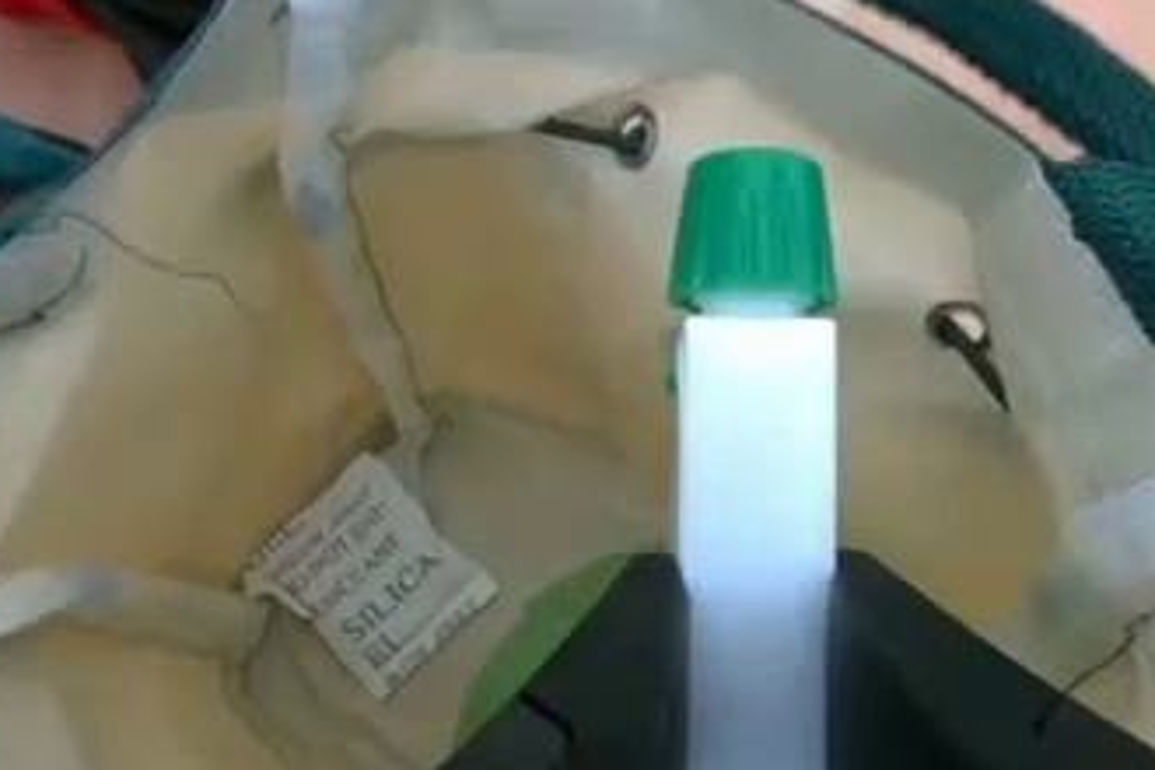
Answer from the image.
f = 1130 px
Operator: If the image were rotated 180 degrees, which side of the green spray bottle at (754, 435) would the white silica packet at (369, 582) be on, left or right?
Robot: right
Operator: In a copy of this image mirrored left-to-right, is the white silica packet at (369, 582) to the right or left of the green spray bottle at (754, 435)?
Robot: right
